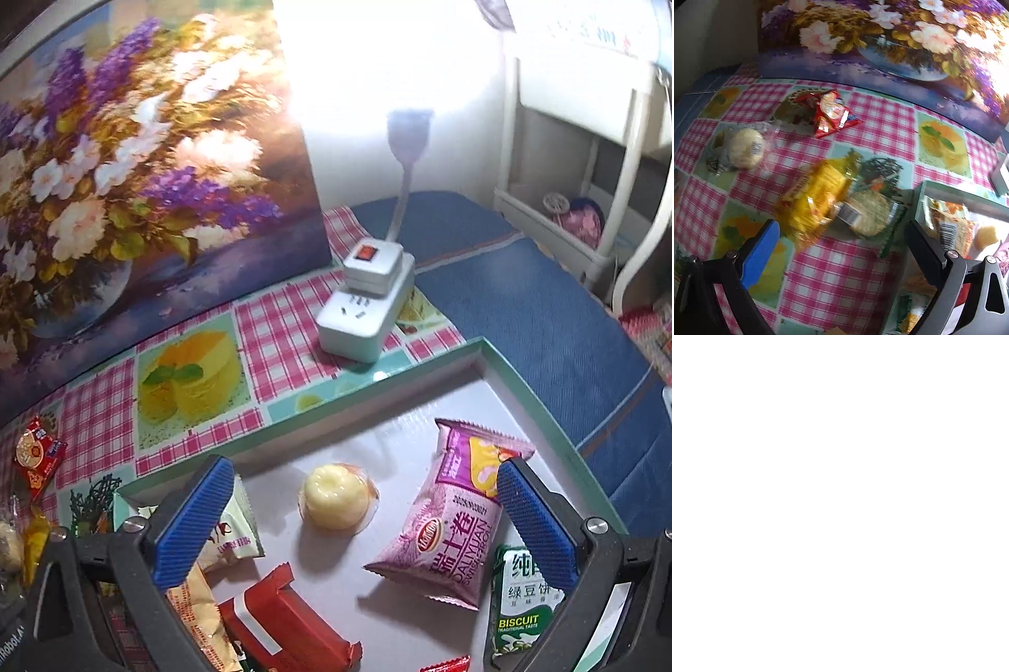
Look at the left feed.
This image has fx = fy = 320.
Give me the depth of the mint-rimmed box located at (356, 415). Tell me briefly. Somewhere near 20.6 centimeters.
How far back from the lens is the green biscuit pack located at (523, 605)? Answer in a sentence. It's about 9.5 centimeters away.
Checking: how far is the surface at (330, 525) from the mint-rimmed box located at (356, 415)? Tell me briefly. Close to 7.5 centimeters.
